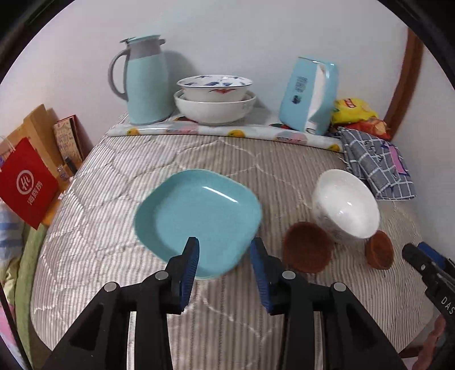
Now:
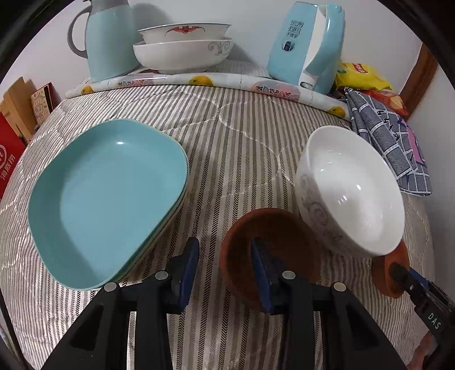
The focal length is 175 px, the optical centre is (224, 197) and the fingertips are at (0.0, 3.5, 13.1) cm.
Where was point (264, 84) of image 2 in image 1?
[281, 135]
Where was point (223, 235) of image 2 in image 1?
[277, 244]
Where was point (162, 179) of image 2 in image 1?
[239, 212]
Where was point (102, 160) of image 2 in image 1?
[186, 198]
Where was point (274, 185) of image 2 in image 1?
[299, 209]
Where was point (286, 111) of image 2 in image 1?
[298, 154]
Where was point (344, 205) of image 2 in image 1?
[342, 216]
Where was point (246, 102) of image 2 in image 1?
[271, 150]
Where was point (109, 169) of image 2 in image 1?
[195, 205]
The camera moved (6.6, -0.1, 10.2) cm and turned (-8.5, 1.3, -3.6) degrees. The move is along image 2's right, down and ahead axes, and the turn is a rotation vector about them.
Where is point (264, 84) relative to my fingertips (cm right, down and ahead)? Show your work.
Match in image 1: (281, 135)
Lens distortion: too large to triangulate
Estimated depth ≈ 23.1 cm
Right of the camera ≈ 6.3 cm
Down from the camera ≈ -17.9 cm
From the fingertips = (right, down, depth) - fingertips = (6.3, -17.9, 23.1) - (0.0, 3.5, 13.1) = (6.3, -21.4, 10.0) cm
Is that point where the fingertips would close? no
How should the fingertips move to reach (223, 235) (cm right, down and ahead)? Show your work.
Match in image 1: (277, 244)
Lens distortion: too large to triangulate
Estimated depth ≈ 13.9 cm
Right of the camera = (x - centre x) · depth / focal length = (223 - 224) · 13.9 / 175 = -0.1 cm
Down from the camera = (y - centre y) · depth / focal length = (235 - 197) · 13.9 / 175 = 3.0 cm
From the fingertips = (right, down, depth) - fingertips = (-0.1, 3.0, 13.9) - (0.0, 3.5, 13.1) = (-0.1, -0.5, 0.8) cm
Is that point where the fingertips would close? maybe
